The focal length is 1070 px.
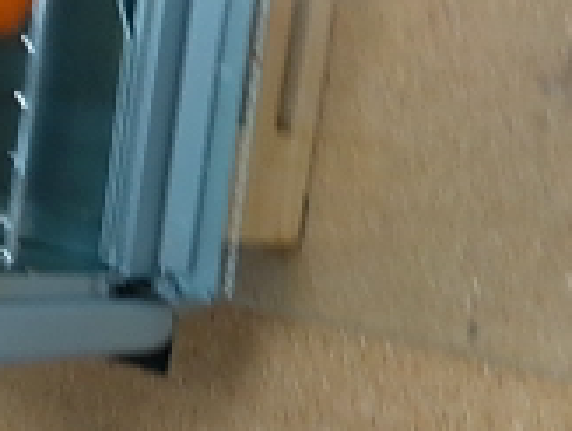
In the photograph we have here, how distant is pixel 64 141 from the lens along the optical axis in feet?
1.29

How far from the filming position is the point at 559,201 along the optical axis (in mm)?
353

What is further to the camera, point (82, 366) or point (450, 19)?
point (82, 366)

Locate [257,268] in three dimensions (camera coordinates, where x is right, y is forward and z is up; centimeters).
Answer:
(-1.1, 43.7, -2.1)

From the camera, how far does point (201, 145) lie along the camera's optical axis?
0.36 m

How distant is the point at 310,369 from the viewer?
420mm

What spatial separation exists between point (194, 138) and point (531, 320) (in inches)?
5.02

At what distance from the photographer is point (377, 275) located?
0.40 metres

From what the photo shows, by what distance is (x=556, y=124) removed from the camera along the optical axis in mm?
355

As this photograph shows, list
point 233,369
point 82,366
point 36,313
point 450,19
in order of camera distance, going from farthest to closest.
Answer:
point 82,366
point 233,369
point 450,19
point 36,313

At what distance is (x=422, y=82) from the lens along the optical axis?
390mm

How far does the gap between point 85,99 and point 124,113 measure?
0.03m

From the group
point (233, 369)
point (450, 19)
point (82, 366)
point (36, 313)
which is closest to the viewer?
point (36, 313)

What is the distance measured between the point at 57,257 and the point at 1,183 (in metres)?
0.07

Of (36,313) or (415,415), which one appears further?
(415,415)

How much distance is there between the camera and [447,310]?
0.38m

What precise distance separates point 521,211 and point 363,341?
8.1 centimetres

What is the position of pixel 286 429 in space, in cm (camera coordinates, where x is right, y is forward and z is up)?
(0.0, 42.6, -8.4)

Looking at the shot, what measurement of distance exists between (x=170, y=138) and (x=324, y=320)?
97 millimetres

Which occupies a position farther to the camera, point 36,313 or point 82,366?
point 82,366

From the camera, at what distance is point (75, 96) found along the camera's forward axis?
0.39 meters

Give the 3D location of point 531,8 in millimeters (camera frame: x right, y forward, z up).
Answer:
(83, 363, 70)

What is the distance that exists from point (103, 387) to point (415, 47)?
0.728 feet
